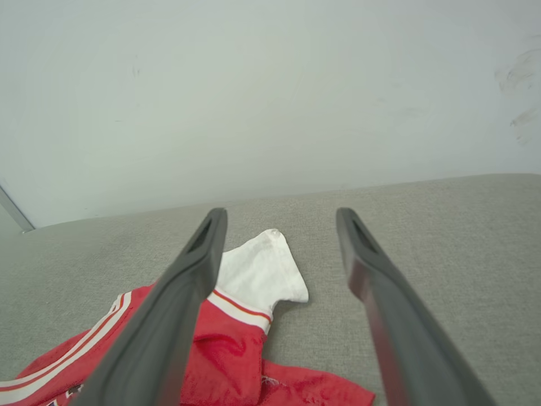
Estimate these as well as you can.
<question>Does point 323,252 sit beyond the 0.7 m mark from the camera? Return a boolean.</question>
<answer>False</answer>
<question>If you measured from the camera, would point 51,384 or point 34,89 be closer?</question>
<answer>Point 51,384.</answer>
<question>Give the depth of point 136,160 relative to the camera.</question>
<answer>0.714 m.</answer>
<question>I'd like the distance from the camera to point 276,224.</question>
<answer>0.406 m.</answer>
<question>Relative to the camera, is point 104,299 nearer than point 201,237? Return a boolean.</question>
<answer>False</answer>
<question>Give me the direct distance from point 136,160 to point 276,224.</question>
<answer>0.492 m.</answer>
